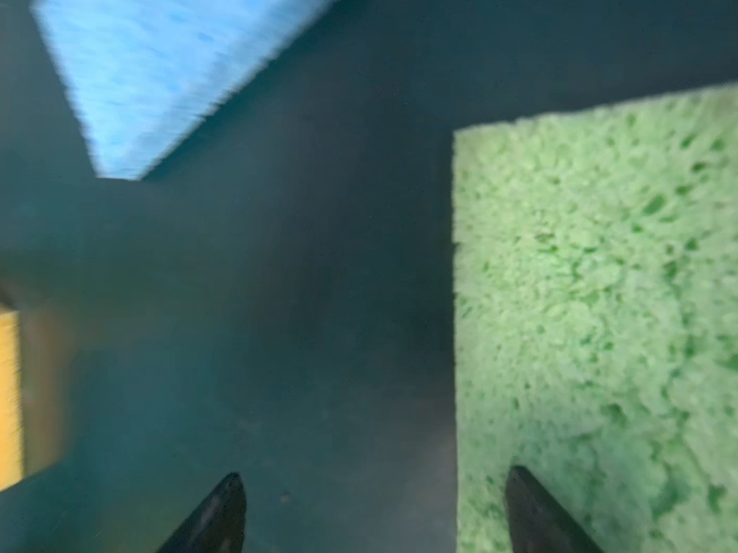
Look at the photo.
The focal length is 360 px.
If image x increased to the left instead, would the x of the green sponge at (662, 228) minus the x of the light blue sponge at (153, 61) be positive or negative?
Negative.
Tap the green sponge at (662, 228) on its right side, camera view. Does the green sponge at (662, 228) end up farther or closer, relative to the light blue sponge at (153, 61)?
Closer.
